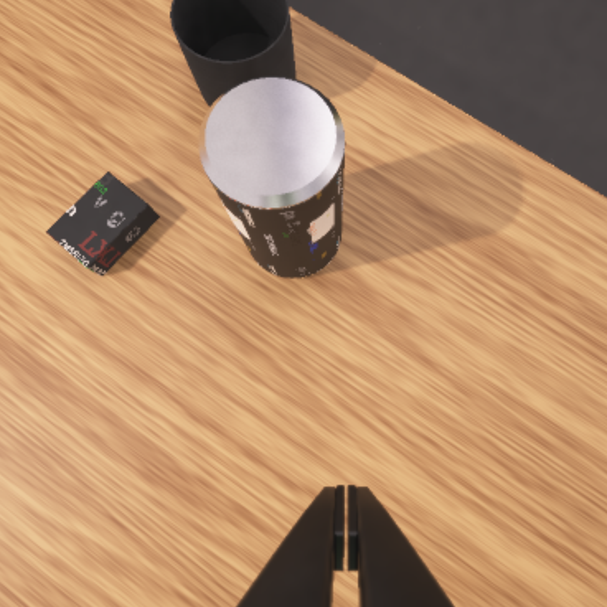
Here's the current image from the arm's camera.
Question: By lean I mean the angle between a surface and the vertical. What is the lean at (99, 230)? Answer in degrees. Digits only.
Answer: 90

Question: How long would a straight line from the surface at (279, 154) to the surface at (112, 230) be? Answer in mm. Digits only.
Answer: 156

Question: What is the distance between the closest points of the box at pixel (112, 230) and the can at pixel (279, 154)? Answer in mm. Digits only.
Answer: 62

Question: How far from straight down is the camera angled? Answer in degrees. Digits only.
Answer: 13

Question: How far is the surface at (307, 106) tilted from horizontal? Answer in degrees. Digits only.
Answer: 0

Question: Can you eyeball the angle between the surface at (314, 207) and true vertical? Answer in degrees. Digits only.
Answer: 0

